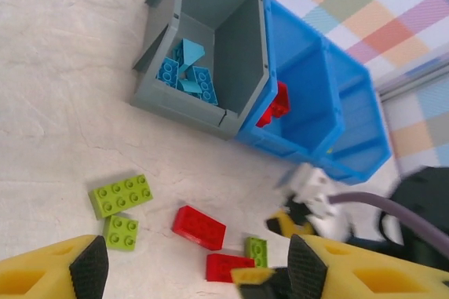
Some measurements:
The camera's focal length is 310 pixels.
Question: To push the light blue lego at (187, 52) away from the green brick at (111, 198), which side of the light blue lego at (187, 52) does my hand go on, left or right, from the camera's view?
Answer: left

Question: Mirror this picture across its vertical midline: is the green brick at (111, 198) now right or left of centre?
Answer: right

